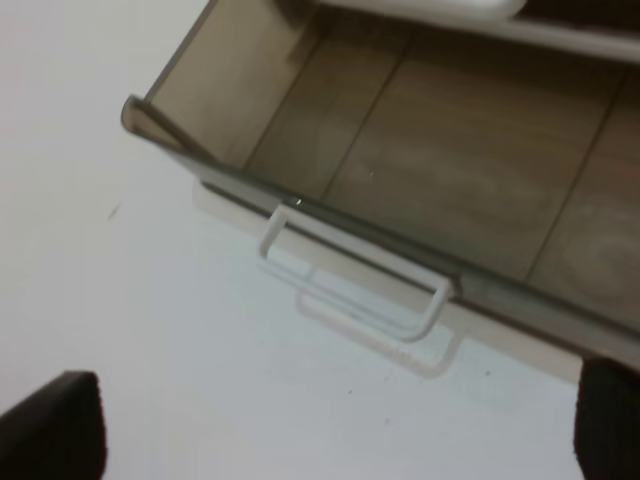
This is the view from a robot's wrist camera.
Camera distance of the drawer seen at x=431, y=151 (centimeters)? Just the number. 37.9
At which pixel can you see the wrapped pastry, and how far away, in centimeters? Not in view
